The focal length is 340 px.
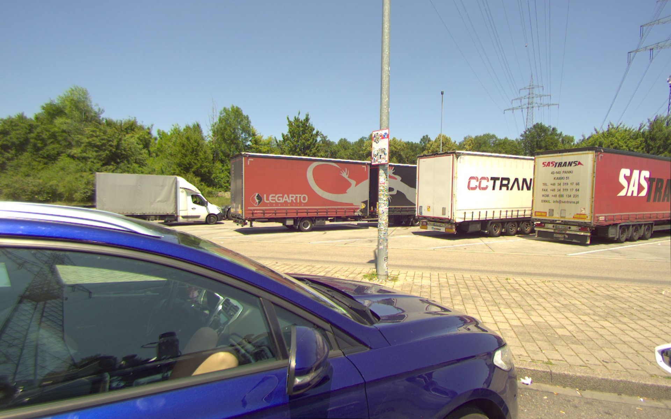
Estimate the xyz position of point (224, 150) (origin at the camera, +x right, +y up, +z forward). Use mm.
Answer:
(-13656, 7062, 41230)

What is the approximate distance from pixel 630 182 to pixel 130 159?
42.4m

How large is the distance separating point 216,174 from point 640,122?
46.9 m

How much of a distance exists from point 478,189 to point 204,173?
1180 inches

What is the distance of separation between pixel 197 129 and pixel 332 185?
31.6 meters

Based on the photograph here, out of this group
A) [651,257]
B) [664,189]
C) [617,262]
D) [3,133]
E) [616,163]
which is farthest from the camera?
[3,133]

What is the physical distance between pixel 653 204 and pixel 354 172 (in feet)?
50.9

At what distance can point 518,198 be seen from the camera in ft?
60.2

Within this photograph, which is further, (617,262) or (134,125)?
(134,125)

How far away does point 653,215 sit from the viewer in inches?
691

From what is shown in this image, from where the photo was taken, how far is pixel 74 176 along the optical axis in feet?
95.5

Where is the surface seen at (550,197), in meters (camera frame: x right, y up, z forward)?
(9.62, 0.63, 15.62)

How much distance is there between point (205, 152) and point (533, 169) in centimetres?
3162

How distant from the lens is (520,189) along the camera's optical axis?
1847 cm

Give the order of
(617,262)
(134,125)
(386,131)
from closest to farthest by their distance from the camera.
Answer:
(386,131) < (617,262) < (134,125)

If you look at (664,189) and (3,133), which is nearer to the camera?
(664,189)

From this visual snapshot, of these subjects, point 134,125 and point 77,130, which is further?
point 134,125

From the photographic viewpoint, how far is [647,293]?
5.64 m

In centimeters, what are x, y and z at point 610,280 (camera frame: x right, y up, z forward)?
(511, -124, 644)

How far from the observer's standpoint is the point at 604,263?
9.58 m

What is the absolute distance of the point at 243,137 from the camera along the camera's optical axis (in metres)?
41.1

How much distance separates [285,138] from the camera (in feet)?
154

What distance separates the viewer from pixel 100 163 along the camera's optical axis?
37.9 metres
